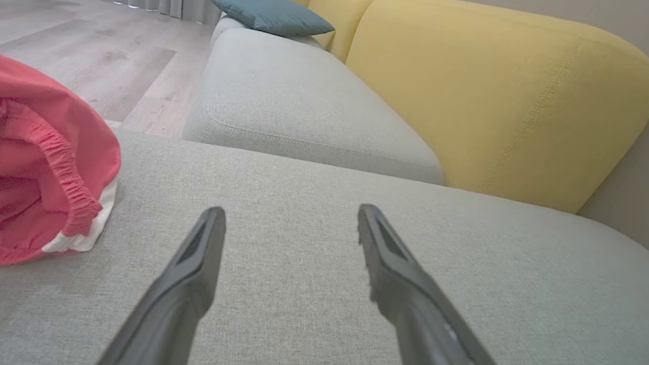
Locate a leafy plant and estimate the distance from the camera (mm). I don't see a leafy plant.
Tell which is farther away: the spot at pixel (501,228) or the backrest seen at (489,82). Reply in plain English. Depth comparison of the spot at pixel (501,228) and the backrest seen at (489,82): the farther is the backrest seen at (489,82).
